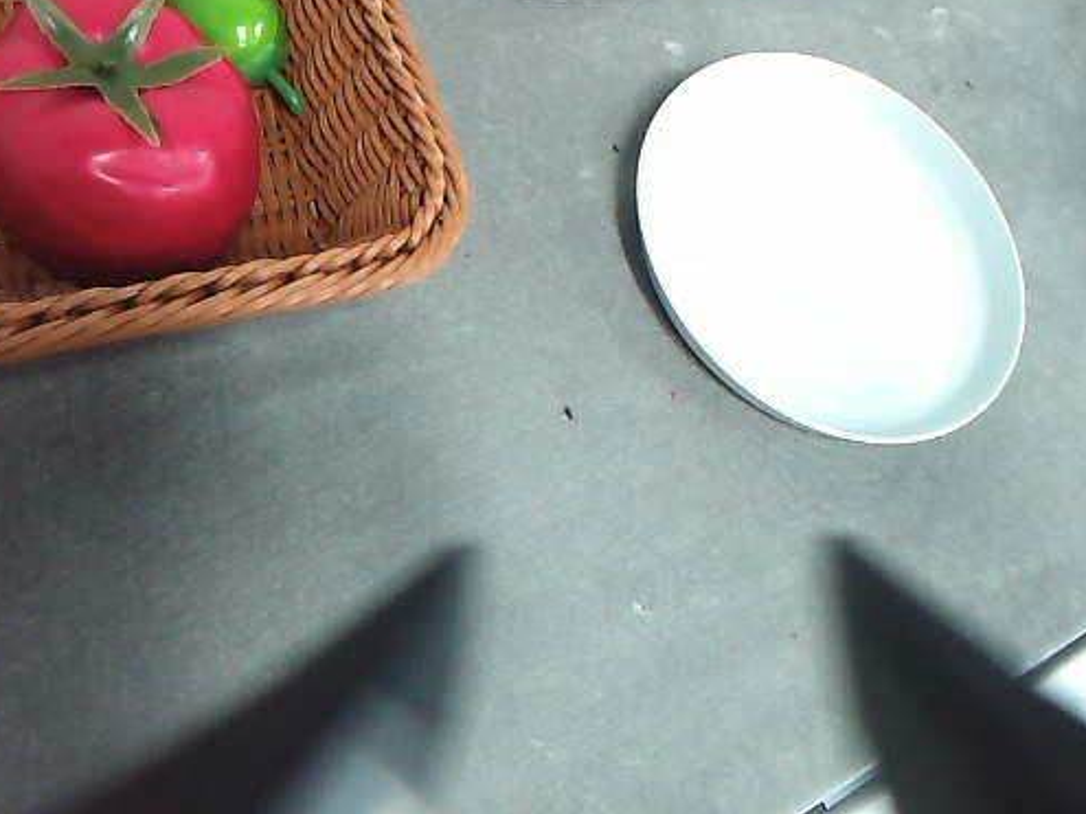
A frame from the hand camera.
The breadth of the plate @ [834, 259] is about 18.7 cm.
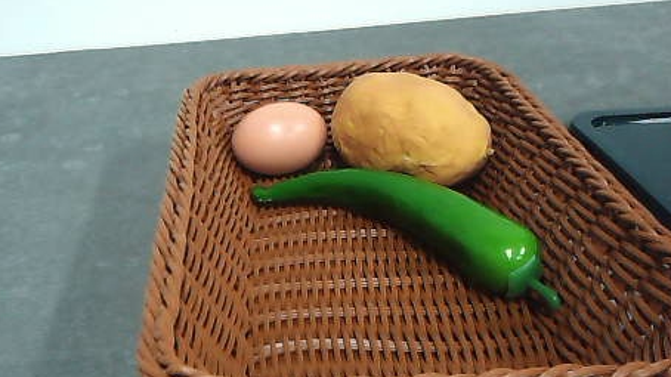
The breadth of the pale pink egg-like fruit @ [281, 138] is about 5.6 cm.
